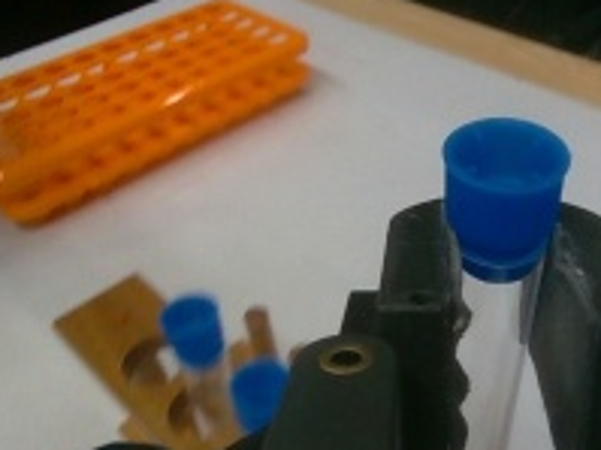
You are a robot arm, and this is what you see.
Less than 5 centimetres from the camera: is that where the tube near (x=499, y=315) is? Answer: No.
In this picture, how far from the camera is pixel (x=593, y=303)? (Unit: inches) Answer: Close to 2.8 inches.
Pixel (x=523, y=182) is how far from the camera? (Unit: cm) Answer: It's 7.6 centimetres away.
